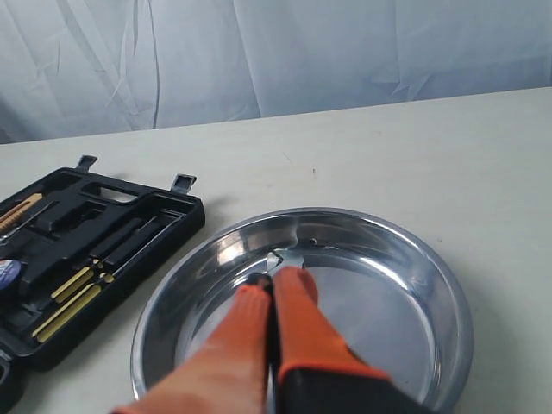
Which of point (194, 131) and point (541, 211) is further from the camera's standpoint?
point (194, 131)

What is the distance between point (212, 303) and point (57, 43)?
0.631 metres

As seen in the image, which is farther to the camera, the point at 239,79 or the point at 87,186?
the point at 239,79

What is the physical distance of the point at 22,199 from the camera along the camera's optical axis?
54.5cm

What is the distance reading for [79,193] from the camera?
0.523 meters

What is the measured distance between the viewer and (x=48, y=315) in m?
0.379

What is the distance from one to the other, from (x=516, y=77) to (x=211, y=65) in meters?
0.486

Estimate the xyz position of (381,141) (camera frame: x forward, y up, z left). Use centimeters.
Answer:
(55.5, 6.3, -13.9)

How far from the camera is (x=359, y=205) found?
450 mm

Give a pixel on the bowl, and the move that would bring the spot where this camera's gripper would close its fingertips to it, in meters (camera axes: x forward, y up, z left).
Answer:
(388,294), offset (0.224, -0.053, -0.092)

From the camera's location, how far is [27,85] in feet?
2.712

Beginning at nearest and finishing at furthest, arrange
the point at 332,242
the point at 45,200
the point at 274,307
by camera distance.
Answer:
the point at 274,307 < the point at 332,242 < the point at 45,200

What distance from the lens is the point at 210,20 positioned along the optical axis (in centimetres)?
69.1

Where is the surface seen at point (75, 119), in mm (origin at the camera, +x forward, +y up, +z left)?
(846, 137, 394)

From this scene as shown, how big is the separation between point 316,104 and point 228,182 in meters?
0.273

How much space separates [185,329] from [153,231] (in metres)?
0.130

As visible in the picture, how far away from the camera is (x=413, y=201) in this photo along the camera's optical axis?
17.32 inches

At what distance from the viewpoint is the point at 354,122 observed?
2.024ft
